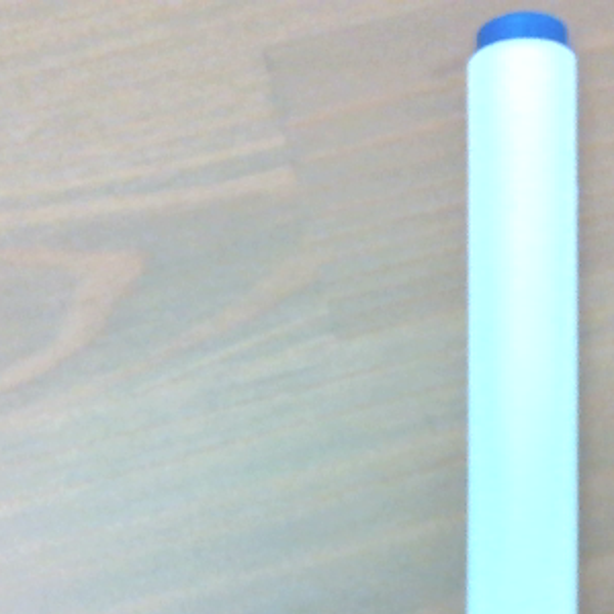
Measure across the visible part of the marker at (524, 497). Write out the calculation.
Real size ≈ 1.4 cm
Edges: (468, 497), (578, 497)
Apparent size = 578 - 468 = 110 px
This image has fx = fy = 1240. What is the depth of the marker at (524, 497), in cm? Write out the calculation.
Depth = focal length · real size / apparent size = 1240 · 1.4 / 110 = 15.8 cm
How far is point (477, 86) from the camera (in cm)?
17.1
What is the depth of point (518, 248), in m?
0.166
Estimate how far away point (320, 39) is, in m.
0.183
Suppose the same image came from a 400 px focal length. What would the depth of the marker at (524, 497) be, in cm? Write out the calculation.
Depth = focal length · real size / apparent size = 400 · 1.4 / 110 = 5.1 cm
